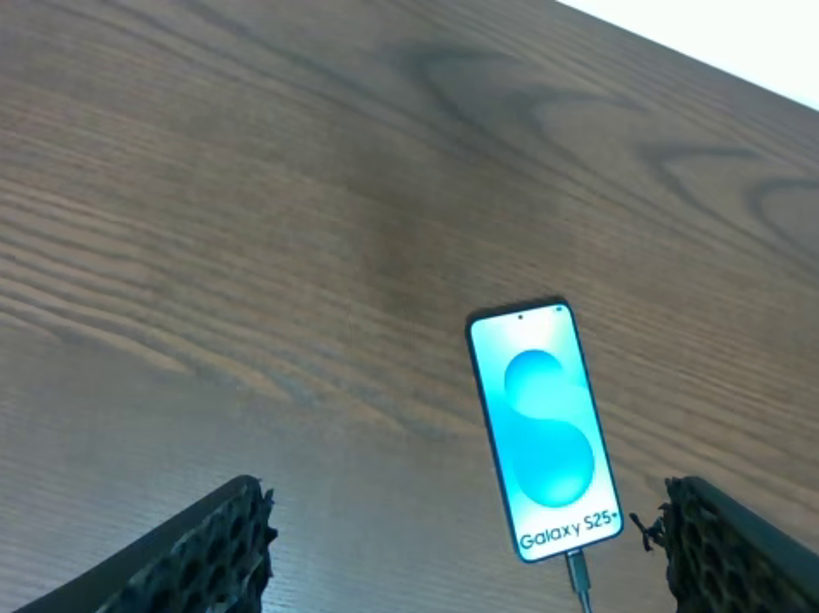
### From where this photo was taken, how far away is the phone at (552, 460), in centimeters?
36

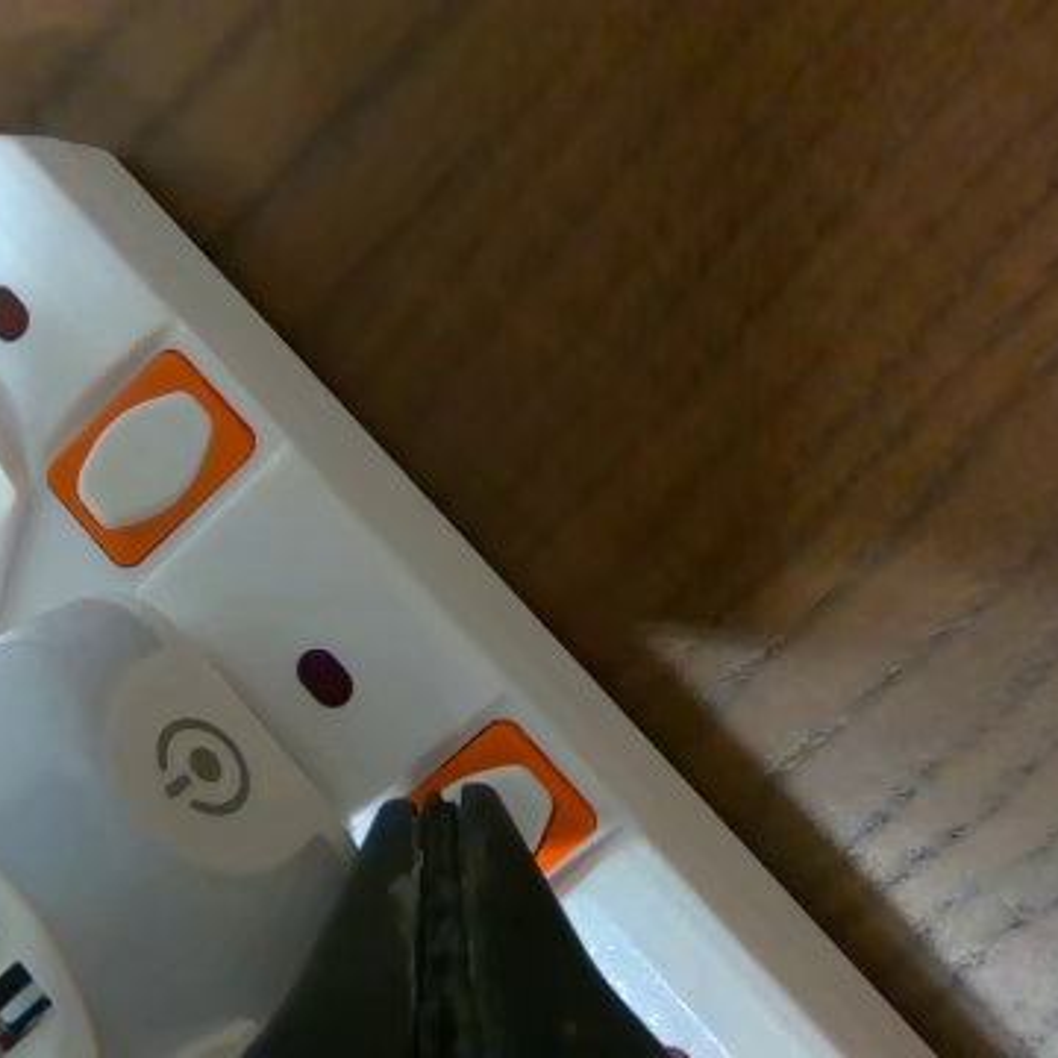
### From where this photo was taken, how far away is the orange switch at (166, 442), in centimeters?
10

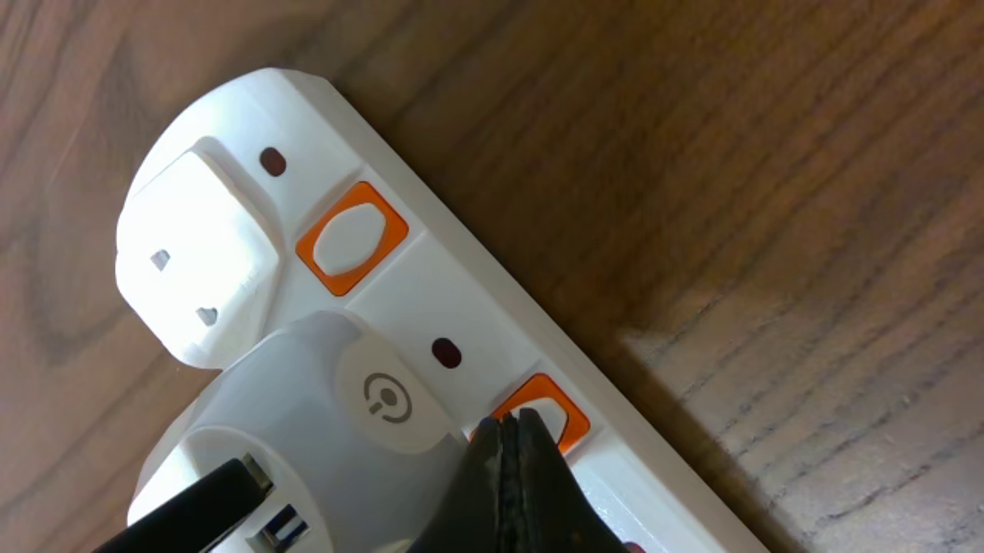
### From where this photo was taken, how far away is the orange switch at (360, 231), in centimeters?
10

